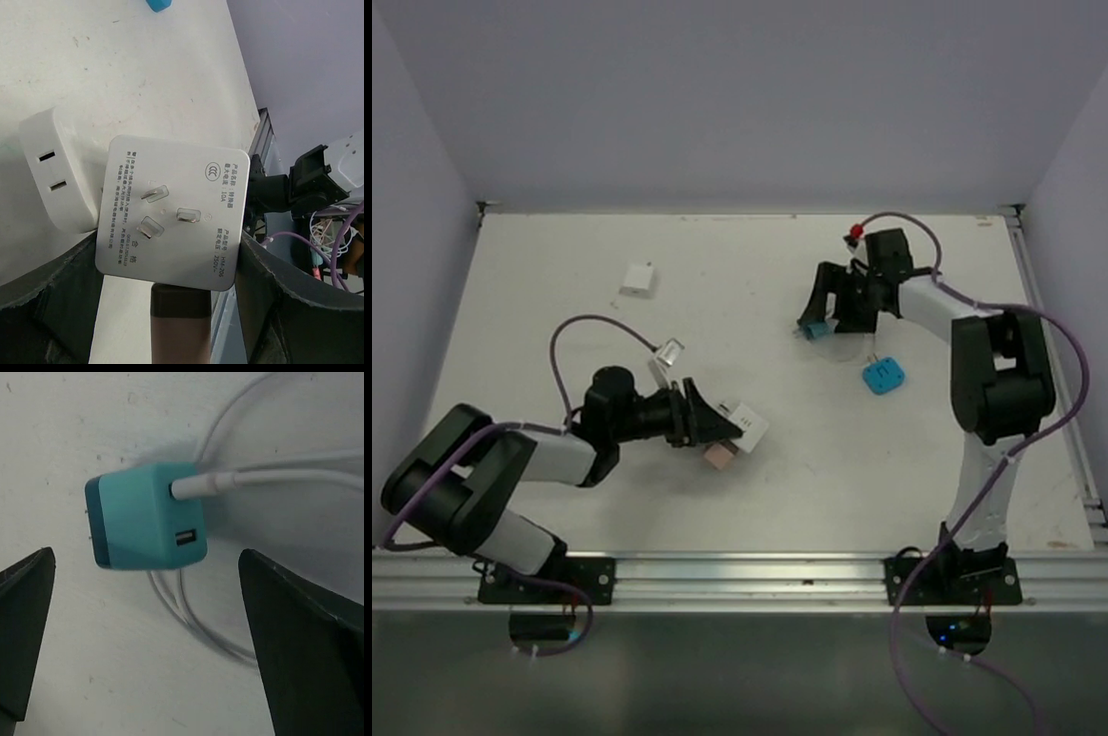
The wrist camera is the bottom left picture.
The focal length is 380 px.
> Would you say the teal charger at 147,517 is less than 0.34 in from the gripper's fingertips? True or false?
false
